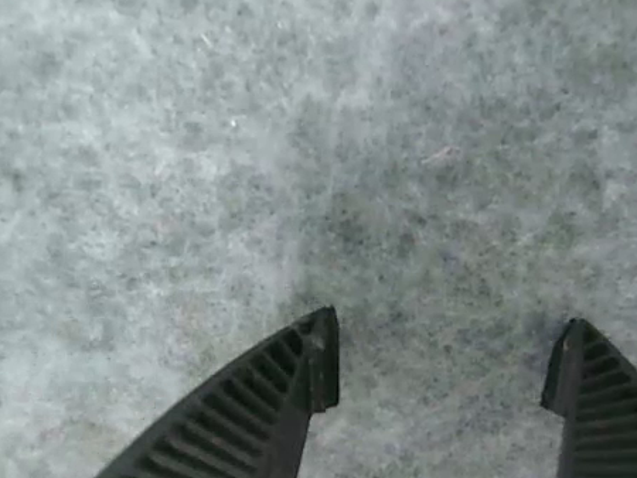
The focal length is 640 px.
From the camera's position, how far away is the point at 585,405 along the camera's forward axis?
99mm

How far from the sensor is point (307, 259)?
0.12m

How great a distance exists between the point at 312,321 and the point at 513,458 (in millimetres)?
48

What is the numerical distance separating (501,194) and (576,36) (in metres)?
0.03

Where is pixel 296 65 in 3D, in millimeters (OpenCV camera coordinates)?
(-4, -32, 119)

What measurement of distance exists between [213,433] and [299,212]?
1.75 inches

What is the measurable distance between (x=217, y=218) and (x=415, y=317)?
43 mm

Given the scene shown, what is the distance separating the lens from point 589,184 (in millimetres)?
114

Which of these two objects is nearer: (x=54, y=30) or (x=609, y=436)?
(x=609, y=436)

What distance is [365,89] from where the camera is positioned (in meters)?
0.12

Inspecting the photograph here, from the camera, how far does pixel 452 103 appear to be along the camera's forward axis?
0.380 ft

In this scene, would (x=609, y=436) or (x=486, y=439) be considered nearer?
(x=609, y=436)

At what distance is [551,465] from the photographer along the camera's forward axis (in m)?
0.12

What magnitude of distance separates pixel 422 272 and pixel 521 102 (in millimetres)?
37

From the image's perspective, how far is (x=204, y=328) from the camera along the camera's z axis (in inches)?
5.03

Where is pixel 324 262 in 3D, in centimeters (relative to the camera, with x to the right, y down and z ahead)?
(0.1, 0.4, 12.3)

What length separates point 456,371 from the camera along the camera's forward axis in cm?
12.3

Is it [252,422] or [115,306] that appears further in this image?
[115,306]

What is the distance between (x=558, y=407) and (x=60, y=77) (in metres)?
0.11

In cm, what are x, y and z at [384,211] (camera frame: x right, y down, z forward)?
(1.2, -0.5, 12.0)

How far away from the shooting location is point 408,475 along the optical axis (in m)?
0.13
